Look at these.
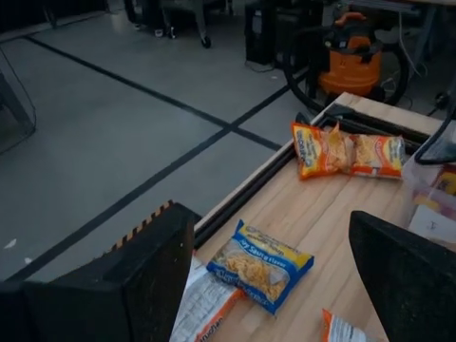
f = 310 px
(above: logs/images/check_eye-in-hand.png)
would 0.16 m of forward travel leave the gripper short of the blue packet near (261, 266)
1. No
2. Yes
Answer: 2
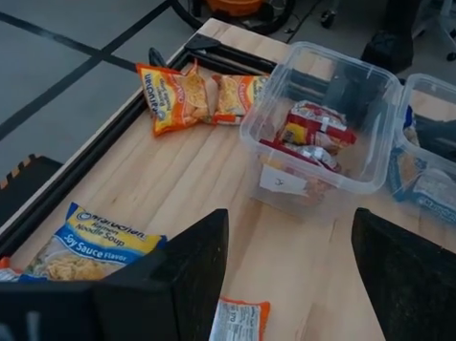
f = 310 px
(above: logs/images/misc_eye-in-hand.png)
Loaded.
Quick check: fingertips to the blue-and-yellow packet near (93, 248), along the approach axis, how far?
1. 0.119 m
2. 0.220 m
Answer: 2
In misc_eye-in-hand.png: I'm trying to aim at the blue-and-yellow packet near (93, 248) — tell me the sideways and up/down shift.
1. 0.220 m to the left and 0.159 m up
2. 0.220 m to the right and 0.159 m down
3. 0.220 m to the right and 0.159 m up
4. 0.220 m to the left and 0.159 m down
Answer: 4
